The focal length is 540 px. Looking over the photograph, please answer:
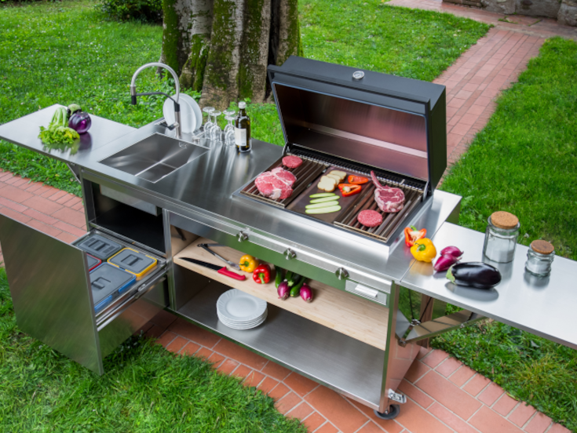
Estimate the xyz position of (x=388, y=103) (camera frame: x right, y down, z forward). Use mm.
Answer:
(496, -556, 2645)

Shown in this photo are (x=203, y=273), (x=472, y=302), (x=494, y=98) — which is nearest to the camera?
(x=472, y=302)

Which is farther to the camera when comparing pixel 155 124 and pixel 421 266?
pixel 155 124

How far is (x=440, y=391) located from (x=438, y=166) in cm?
143

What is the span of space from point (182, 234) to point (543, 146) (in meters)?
4.45

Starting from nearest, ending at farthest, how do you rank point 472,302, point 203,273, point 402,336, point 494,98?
point 472,302
point 402,336
point 203,273
point 494,98

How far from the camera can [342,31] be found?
32.3 feet

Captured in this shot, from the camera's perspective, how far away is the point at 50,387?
3.32 m

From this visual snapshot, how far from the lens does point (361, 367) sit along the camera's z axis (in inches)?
126

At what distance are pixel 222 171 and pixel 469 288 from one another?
1.65 meters

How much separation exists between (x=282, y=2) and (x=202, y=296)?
3972mm

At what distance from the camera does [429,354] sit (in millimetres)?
3592

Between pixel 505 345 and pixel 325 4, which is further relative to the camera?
pixel 325 4

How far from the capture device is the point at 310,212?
9.66 feet

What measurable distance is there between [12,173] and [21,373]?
287 centimetres

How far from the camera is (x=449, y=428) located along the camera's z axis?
3.10 metres

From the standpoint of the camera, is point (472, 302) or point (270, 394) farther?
point (270, 394)

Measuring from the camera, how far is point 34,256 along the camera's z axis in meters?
2.91

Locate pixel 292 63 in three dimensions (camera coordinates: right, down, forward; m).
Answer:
(0.02, -0.86, 3.04)

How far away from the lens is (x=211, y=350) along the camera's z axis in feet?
11.8

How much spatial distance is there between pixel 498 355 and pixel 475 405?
46cm

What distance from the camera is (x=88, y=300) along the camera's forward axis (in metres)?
2.79

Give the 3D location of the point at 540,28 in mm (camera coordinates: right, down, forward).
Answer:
(4840, -3611, 10262)
